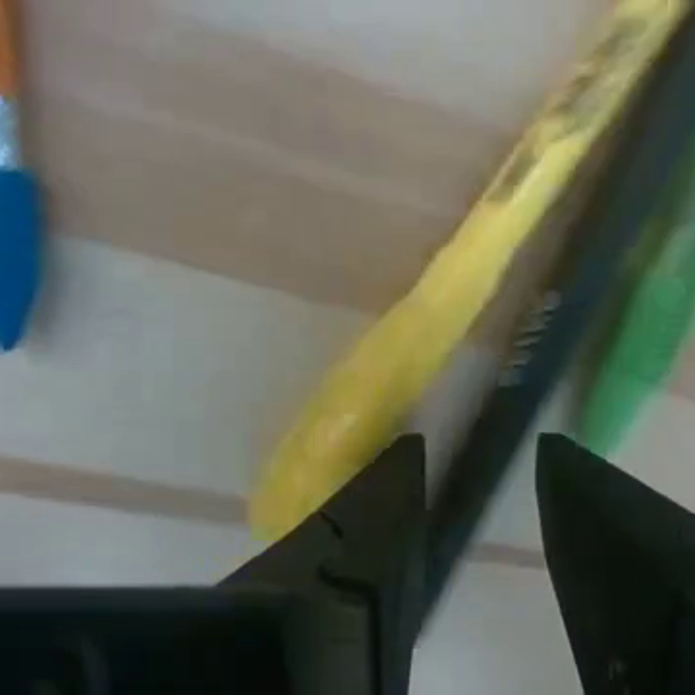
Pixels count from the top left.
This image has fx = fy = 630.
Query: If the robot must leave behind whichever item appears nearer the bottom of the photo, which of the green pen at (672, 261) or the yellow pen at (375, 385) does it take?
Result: the green pen
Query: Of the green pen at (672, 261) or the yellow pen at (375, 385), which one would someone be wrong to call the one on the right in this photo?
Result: the yellow pen
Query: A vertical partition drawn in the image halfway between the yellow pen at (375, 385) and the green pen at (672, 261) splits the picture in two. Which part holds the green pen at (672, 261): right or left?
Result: right
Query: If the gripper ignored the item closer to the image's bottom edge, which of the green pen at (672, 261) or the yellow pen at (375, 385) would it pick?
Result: the green pen
